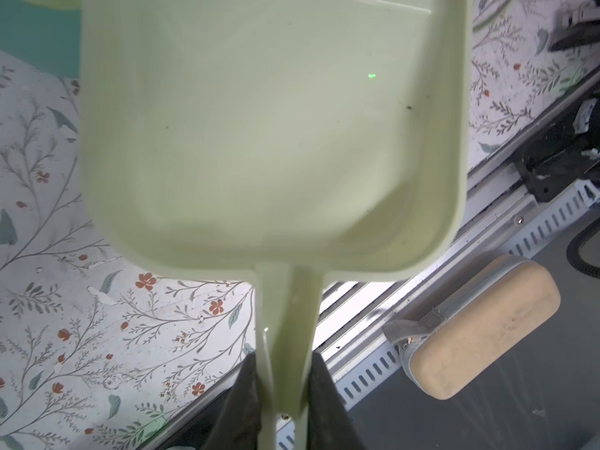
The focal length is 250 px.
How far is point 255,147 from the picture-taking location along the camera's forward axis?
0.328 ft

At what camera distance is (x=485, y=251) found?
32.2 cm

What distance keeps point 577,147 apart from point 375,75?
0.350m

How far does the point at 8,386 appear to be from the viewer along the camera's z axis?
24.4 cm

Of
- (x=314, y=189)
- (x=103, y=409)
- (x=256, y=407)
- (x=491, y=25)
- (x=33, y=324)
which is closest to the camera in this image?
(x=256, y=407)

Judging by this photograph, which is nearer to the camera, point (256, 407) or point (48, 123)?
point (256, 407)

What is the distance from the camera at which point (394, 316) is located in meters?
0.310

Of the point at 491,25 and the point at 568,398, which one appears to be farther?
the point at 568,398

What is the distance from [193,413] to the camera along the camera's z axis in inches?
11.32

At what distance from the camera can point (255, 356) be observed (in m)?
0.088

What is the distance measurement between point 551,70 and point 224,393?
51.3 cm

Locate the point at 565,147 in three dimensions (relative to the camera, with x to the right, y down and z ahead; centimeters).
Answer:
(30.3, -8.3, 31.1)

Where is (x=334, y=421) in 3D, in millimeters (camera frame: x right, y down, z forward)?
(9, 47, 65)

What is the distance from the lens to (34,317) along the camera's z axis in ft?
0.788

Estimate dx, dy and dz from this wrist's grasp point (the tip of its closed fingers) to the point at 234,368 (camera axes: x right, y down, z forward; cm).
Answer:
(-6.9, 10.4, 19.3)

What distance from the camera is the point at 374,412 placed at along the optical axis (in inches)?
12.78

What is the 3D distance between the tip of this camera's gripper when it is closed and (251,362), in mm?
13

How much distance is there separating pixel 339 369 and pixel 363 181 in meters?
0.270

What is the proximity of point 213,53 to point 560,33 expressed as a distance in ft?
1.341

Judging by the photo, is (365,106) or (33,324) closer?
(365,106)

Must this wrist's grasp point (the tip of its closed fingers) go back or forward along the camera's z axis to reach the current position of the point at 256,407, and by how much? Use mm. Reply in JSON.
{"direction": "back", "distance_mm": 22}

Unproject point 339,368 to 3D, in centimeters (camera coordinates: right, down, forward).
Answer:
(4.7, 16.2, 30.7)

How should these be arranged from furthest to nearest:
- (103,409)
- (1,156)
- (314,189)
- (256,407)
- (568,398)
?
(568,398)
(103,409)
(1,156)
(314,189)
(256,407)

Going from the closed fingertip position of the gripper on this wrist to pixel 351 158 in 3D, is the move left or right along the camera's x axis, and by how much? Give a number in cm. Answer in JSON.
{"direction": "right", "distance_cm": 2.8}

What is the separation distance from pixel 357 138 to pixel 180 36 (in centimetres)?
7.8

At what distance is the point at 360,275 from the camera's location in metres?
0.083

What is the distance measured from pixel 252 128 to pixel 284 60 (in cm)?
2.8
